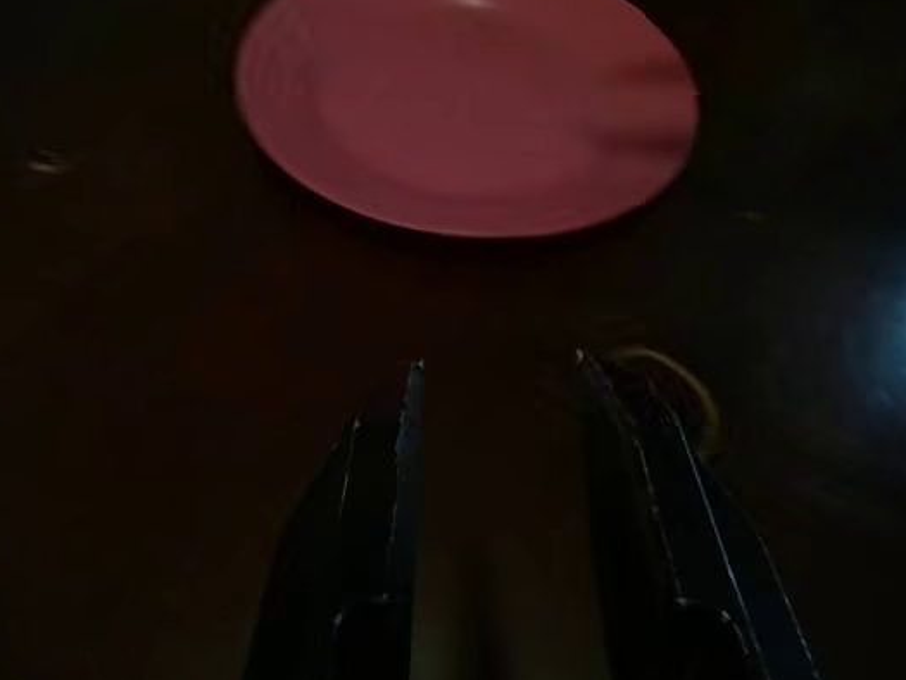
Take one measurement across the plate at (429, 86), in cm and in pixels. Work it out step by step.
Real size ~ 20.1 cm
Edges: (236, 61), (695, 122)
Apparent size = sqrt((695 - 236)**2 + (122 - 61)**2) = 463 px
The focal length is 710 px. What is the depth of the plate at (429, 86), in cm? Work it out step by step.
Depth = focal length * real size / apparent size = 710 * 20.1 / 463 = 30.8 cm
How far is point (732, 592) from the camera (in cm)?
6.5
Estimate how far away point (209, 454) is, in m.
0.216
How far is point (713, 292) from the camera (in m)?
0.272
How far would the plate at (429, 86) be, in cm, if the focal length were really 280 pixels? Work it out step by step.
Depth = focal length * real size / apparent size = 280 * 20.1 / 463 = 12.2 cm
